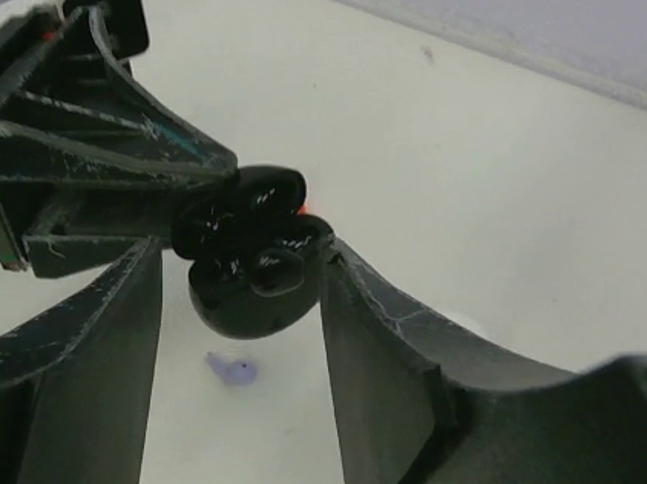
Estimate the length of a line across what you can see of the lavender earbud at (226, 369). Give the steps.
True size: about 2.9 cm
Endpoints: (208, 365), (254, 376)
Size in pixels = sqrt((254 - 208)^2 + (376 - 365)^2) = 47 px
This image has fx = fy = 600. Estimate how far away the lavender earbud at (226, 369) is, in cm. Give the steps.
Distance from the camera = focal length * true size / size in pixels = 600 * 2.9 / 47 = 37.0 cm
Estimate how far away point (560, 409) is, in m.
0.042
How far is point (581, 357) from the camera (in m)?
0.352
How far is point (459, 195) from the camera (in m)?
0.453
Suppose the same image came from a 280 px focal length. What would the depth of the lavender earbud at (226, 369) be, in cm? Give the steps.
Distance from the camera = focal length * true size / size in pixels = 280 * 2.9 / 47 = 17.3 cm
